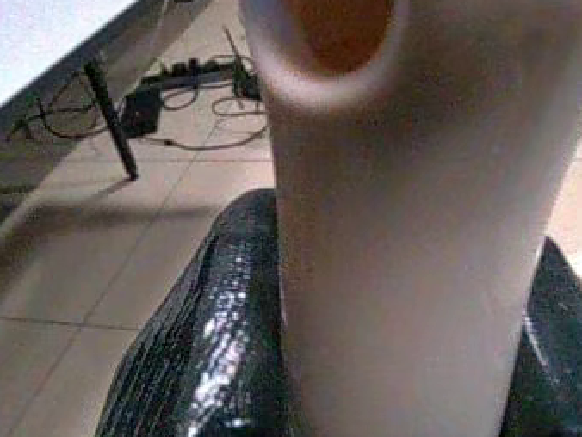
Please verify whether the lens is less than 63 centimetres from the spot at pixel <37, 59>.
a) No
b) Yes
b
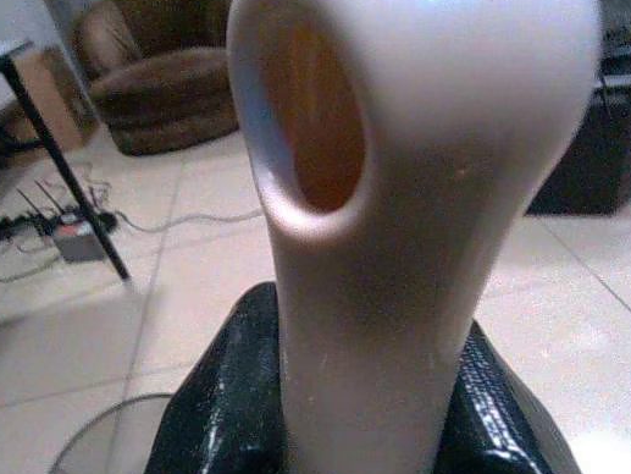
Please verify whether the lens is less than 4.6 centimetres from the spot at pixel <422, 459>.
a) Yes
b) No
b
